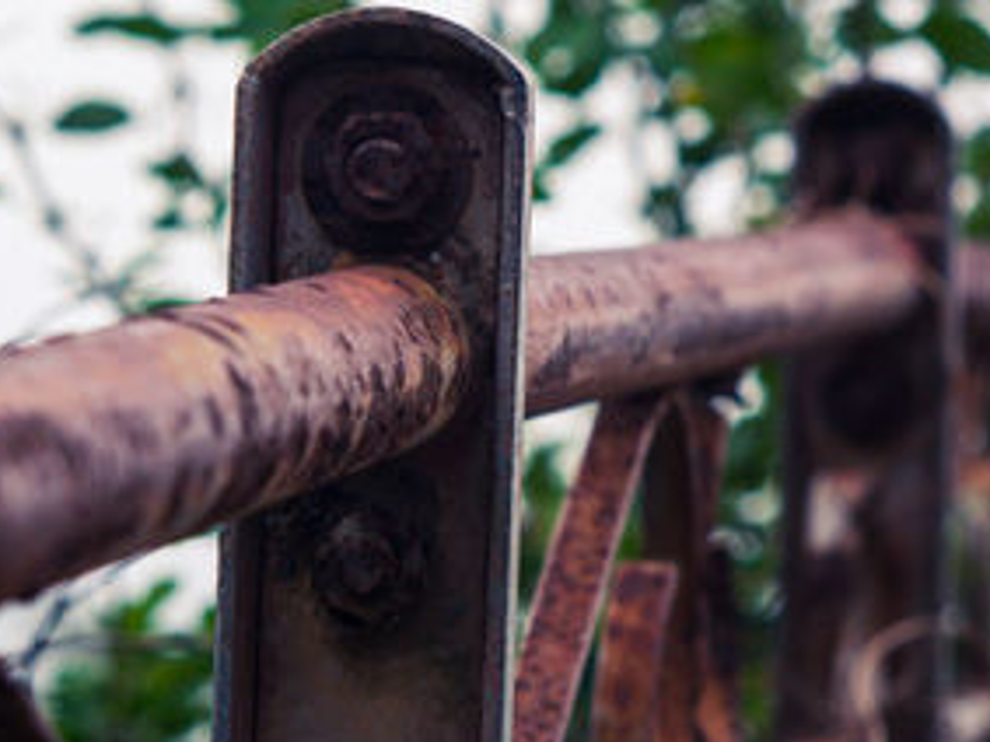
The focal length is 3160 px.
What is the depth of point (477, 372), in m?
0.758
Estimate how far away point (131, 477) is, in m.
0.620
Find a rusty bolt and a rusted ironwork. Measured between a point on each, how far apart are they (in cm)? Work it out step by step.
Rusty bolt: at (386, 169), depth: about 75.1 cm
Rusted ironwork: at (571, 607), depth: about 89.2 cm
Gap in the image plane: about 11.4 cm
Depth gap = 89.2 - 75.1 = 14.1 cm
Distance = sqrt(gap in the image plane^2 + depth gap^2) = sqrt(11.4^2 + 14.1^2) = 18.1 cm
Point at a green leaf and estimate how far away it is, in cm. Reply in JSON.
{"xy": [134, 29], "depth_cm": 135.5}
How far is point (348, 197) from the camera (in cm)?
75.1
